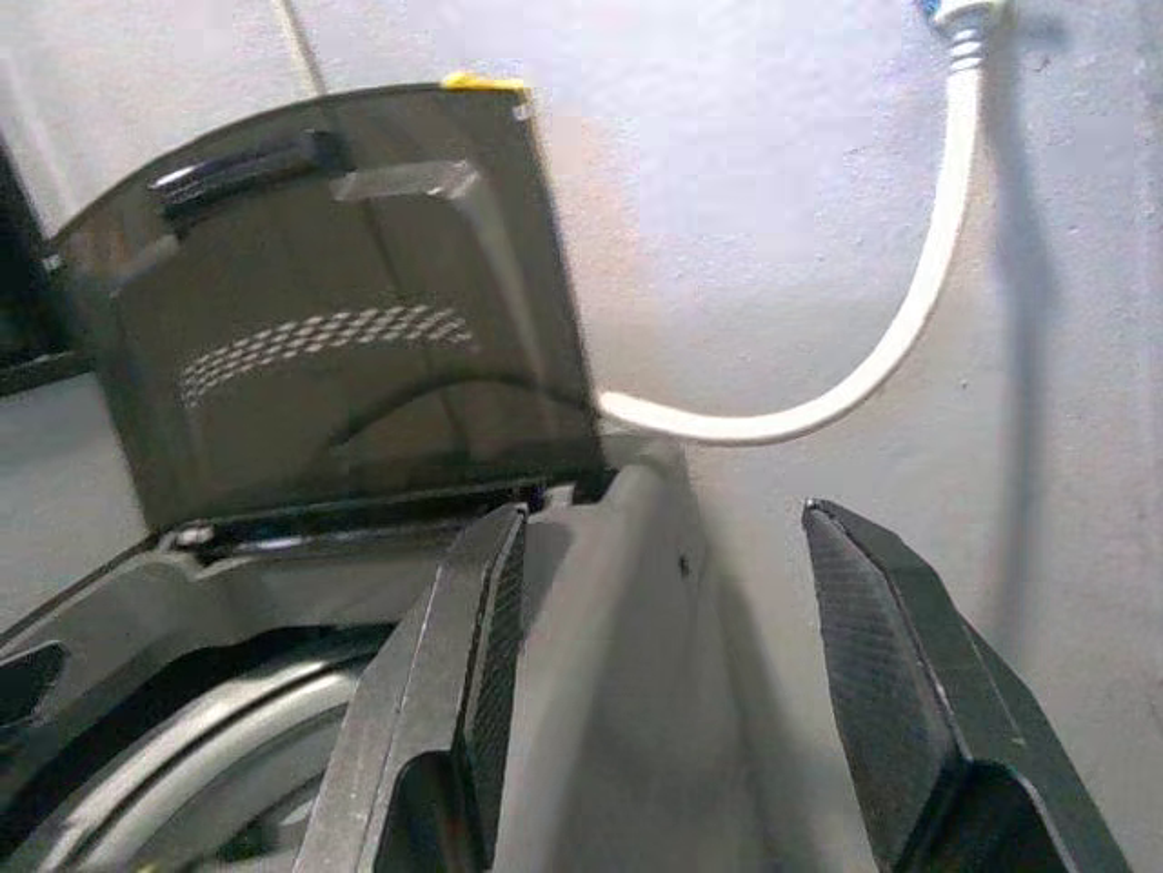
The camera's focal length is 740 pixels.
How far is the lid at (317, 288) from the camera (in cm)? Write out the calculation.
Actual size ≈ 28.8 cm
Edge pixels: (281, 109), (361, 497)
Size in pixels = √((361 − 281)² + (497 − 109)²) = 396 px
Distance from the camera = focal length × actual size / size in pixels = 740 × 28.8 / 396 = 53.8 cm
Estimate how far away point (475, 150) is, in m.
0.465
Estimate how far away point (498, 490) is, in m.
0.519
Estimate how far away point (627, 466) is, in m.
0.503
